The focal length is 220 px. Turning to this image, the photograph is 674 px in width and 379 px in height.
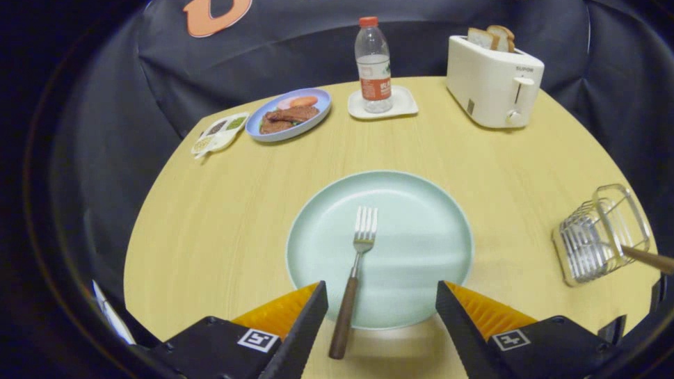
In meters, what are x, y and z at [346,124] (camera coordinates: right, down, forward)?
(0.016, -0.151, 0.437)

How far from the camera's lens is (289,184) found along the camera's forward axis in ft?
1.17

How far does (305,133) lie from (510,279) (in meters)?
0.45

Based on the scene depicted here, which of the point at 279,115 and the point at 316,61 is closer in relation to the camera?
the point at 279,115

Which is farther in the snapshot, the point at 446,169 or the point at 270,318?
the point at 446,169

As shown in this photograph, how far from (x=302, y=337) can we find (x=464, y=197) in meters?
0.27

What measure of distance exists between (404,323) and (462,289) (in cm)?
8.9

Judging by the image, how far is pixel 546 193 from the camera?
0.22m

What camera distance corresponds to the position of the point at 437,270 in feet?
0.67

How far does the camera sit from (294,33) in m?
0.53

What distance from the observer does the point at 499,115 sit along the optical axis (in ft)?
0.96

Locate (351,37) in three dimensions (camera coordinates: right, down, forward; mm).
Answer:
(10, -527, 525)

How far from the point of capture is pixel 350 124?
432 mm

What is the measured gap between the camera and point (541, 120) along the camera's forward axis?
308mm

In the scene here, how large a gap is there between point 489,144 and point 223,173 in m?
0.52

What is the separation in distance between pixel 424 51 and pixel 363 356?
2.661 feet

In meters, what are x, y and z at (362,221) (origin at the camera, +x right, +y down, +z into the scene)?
(0.030, 0.045, 0.270)

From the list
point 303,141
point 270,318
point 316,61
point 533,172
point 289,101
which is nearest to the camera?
point 270,318

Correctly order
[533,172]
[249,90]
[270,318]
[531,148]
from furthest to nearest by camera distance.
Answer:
1. [249,90]
2. [531,148]
3. [533,172]
4. [270,318]

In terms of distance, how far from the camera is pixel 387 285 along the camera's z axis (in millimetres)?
210

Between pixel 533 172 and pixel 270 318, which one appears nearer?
pixel 270 318

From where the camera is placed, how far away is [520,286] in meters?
0.16

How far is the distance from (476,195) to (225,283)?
1.224 feet
